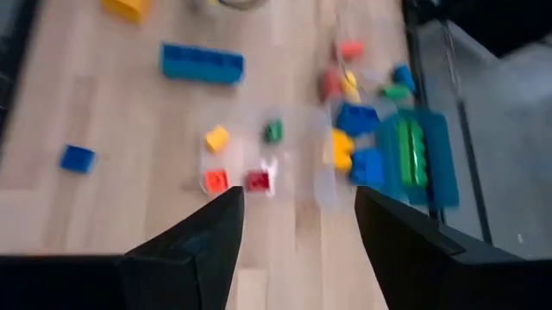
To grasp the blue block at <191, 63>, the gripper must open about 5.2 cm.
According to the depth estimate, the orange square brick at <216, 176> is 43.0 cm from the camera.
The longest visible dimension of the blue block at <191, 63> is 12.6 cm.
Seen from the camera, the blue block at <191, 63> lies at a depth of 43.0 cm.
